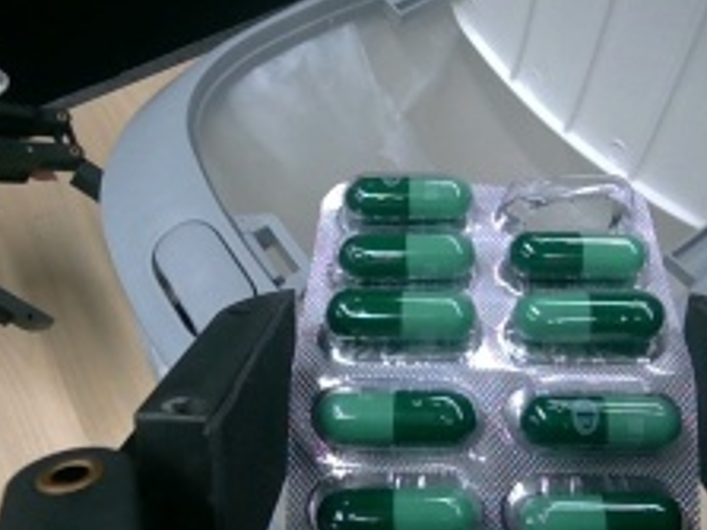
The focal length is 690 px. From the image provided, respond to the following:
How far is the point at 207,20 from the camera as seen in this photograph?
153.3 cm

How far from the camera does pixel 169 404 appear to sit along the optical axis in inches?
2.66

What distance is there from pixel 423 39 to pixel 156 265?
0.15 metres

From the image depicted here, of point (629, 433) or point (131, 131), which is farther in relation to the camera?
point (131, 131)

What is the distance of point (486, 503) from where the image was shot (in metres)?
0.08

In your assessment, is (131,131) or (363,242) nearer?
(363,242)

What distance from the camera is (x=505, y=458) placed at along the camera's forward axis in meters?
0.08

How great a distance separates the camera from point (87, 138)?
0.59 m

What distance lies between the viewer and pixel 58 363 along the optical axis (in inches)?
18.76

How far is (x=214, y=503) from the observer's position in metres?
0.07

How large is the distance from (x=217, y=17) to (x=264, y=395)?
1587mm

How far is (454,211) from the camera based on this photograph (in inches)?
3.90

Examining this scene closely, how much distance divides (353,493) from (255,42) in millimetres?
214

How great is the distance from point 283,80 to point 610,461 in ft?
0.73

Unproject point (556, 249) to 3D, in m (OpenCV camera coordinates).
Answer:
(0.027, -0.002, 0.090)

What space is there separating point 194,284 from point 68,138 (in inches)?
11.00

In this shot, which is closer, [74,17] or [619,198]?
[619,198]

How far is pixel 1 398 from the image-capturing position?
0.47 meters

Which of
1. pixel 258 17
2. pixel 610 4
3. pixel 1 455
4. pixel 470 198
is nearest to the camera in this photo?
pixel 470 198

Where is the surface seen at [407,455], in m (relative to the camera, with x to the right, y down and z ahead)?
(0.007, 0.023, 0.081)

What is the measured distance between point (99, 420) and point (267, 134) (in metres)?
0.26

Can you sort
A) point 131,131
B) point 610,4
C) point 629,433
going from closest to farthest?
point 629,433
point 610,4
point 131,131

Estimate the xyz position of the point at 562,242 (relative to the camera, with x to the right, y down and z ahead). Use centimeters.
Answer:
(2.8, -0.3, 9.1)
